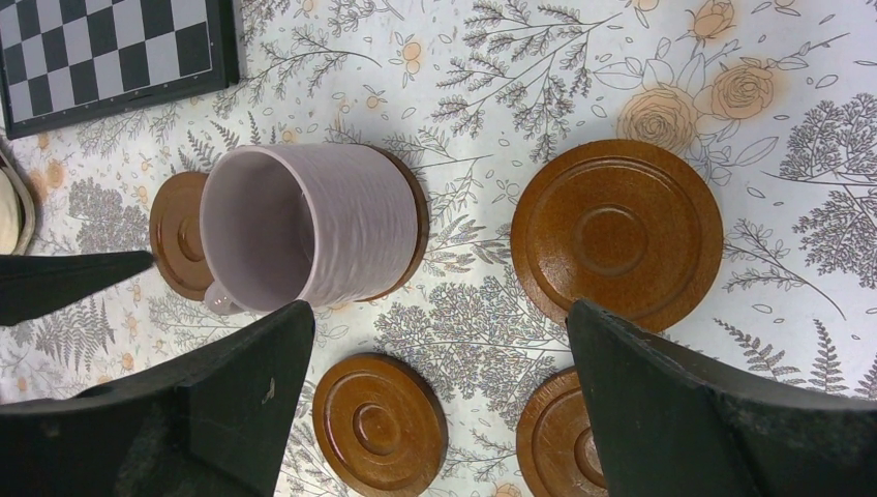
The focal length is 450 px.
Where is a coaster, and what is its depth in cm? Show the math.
Location: (616, 225)
Edges: (513, 223), (722, 243)
Size in the image = √((722 - 513)² + (243 - 223)²) = 210 px
Real size ≈ 10.7 cm
Distance = focal length × real size / size in the image = 450 × 10.7 / 210 = 22.9 cm
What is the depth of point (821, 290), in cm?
21.7
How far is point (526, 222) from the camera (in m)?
0.260
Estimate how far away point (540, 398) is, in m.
0.271
